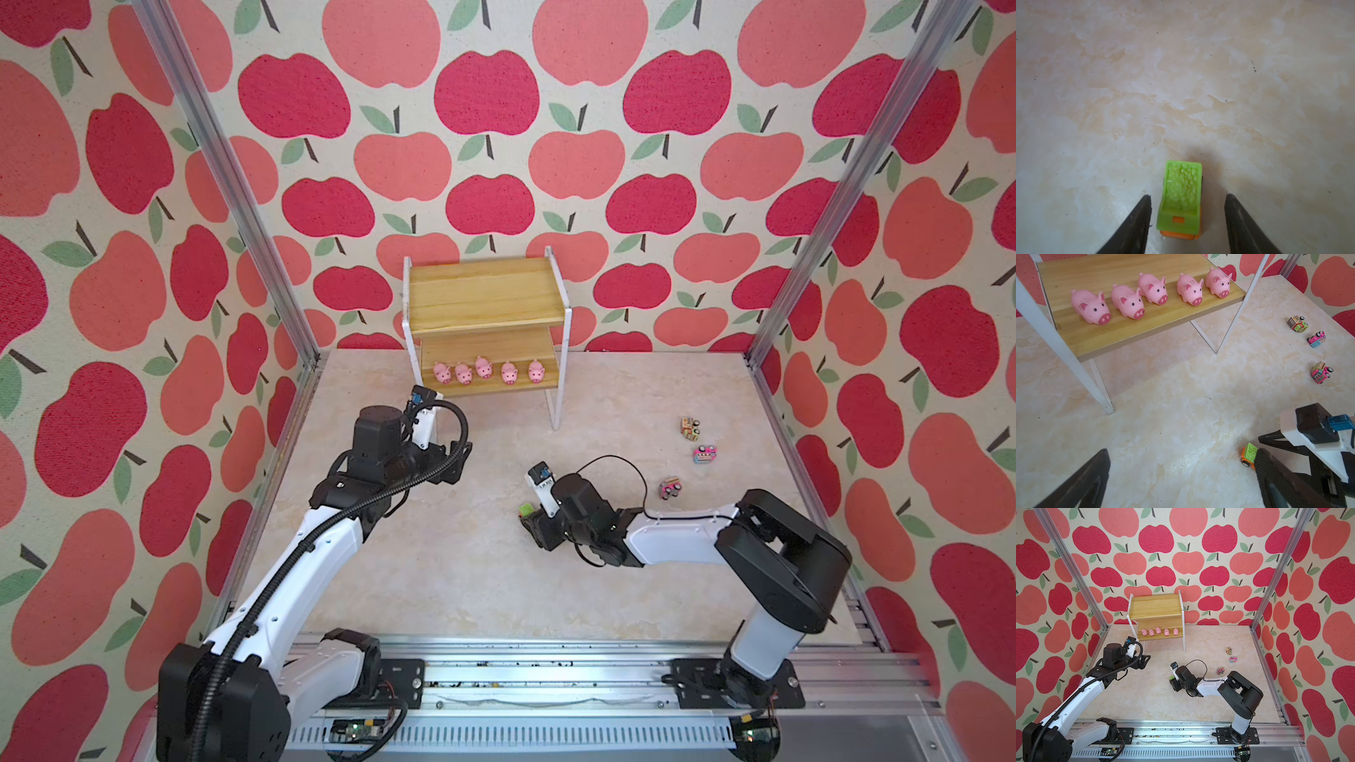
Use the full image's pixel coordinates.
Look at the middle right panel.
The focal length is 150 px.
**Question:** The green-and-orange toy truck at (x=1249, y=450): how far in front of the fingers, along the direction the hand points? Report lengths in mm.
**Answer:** 118 mm

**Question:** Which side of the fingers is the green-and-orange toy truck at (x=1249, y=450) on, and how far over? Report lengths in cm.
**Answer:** right: 12 cm

